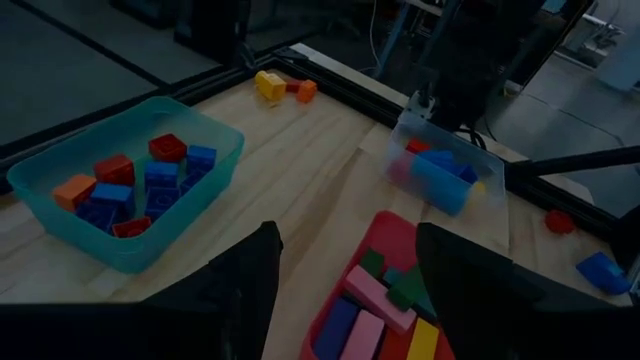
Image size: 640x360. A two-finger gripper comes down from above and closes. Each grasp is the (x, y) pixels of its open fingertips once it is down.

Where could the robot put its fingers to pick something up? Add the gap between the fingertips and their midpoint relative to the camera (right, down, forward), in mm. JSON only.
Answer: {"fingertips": [[294, 96], [317, 95]], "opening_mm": 52, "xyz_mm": [-31, -166, 619]}

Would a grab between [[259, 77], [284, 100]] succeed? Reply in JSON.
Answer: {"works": true}

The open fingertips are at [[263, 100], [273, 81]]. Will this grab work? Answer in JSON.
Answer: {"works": true}

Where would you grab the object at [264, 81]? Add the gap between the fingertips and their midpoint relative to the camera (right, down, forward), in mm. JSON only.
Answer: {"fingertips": [[253, 79], [284, 99]], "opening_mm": 76, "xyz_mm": [-99, -173, 596]}

